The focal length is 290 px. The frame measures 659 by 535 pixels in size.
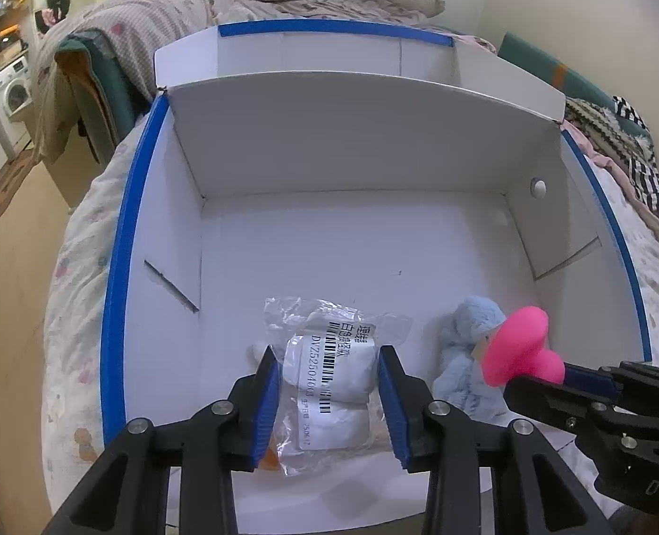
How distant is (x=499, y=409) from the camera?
15.1cm

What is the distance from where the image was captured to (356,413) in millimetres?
109

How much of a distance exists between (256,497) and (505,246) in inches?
12.51

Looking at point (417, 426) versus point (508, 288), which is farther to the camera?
point (508, 288)

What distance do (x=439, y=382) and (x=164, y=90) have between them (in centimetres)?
27.0

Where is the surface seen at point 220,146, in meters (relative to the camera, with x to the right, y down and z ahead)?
(-0.082, -0.092, 0.196)

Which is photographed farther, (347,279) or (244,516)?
(347,279)

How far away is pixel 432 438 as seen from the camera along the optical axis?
6.7 centimetres

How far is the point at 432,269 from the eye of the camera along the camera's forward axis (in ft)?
0.804

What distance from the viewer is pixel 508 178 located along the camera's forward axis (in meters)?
0.266

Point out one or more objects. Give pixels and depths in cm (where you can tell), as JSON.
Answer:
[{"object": "pink squishy toy", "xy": [519, 348], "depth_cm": 10.4}, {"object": "white cardboard box", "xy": [348, 238], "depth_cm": 24.9}, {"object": "bed", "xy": [78, 314]}, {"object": "light blue plush toy", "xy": [465, 355], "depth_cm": 18.1}]

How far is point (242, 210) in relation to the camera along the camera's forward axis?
0.822 feet

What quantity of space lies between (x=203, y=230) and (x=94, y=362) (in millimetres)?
156

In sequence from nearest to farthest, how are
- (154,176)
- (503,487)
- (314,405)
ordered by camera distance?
(503,487)
(314,405)
(154,176)

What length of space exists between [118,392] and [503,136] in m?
0.319

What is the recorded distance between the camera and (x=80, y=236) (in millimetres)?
222

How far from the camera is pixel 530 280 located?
253 millimetres

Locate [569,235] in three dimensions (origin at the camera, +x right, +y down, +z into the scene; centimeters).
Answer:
(22.7, -3.3, 20.6)
